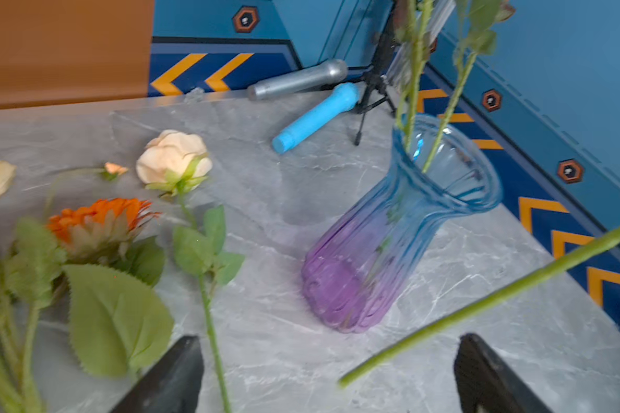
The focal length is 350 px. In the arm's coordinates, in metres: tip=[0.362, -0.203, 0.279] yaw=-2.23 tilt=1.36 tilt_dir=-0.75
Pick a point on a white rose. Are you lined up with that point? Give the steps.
White rose: pixel (170, 152)
Where the gripper would land if lowered vertically: below the picture
Error right in the picture ≈ -0.107 m
Error up in the picture ≈ 0.259 m
Picture right, in the arm's axes = (cos(yaw), sin(yaw)) = (cos(-2.23), sin(-2.23)) = (-0.612, -0.790)
Picture up, in the arm's axes = (-sin(yaw), cos(yaw)) = (0.790, -0.612)
Move = error right * picture right + error up * picture up = -0.107 * (-0.612, -0.790) + 0.259 * (0.790, -0.612) = (0.270, -0.074) m
Target = tip + move = (0.362, -0.203) + (0.270, -0.074) = (0.632, -0.277) m
Length of the move = sqrt(0.270^2 + (-0.074)^2) = 0.280 m
Lined up (within 0.02 m)? 0.280 >= 0.02, so no
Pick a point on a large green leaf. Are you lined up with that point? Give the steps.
Large green leaf: pixel (121, 324)
Where the gripper would land if lowered vertically: below the picture
Error right in the picture ≈ -0.084 m
Error up in the picture ≈ 0.088 m
Picture right, in the arm's axes = (cos(yaw), sin(yaw)) = (cos(-2.23), sin(-2.23)) = (-0.612, -0.790)
Picture up, in the arm's axes = (-sin(yaw), cos(yaw)) = (0.790, -0.612)
Move = error right * picture right + error up * picture up = -0.084 * (-0.612, -0.790) + 0.088 * (0.790, -0.612) = (0.121, 0.013) m
Target = tip + move = (0.362, -0.203) + (0.121, 0.013) = (0.483, -0.190) m
Length of the move = sqrt(0.121^2 + 0.013^2) = 0.122 m
Lined up (within 0.02 m)? 0.122 >= 0.02, so no
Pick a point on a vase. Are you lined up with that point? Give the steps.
Vase: pixel (361, 260)
Where the gripper would land if lowered vertically: below the picture
Error right in the picture ≈ 0.098 m
Error up in the picture ≈ 0.152 m
Picture right, in the arm's axes = (cos(yaw), sin(yaw)) = (cos(-2.23), sin(-2.23)) = (-0.612, -0.790)
Picture up, in the arm's axes = (-sin(yaw), cos(yaw)) = (0.790, -0.612)
Move = error right * picture right + error up * picture up = 0.098 * (-0.612, -0.790) + 0.152 * (0.790, -0.612) = (0.060, -0.170) m
Target = tip + move = (0.362, -0.203) + (0.060, -0.170) = (0.422, -0.373) m
Length of the move = sqrt(0.060^2 + (-0.170)^2) = 0.180 m
Lined up (within 0.02 m)? 0.180 >= 0.02, so no
